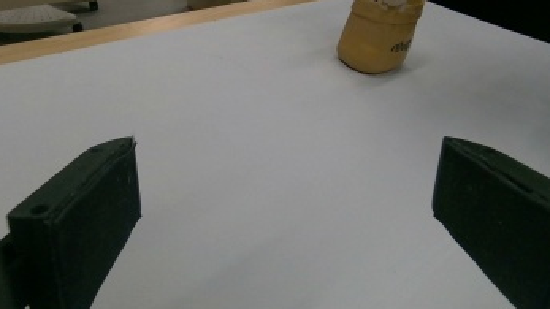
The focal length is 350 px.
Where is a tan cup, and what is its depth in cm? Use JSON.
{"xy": [378, 34], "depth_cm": 36.2}
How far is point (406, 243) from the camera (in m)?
0.221
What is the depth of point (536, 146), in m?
0.308
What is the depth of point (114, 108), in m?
0.312
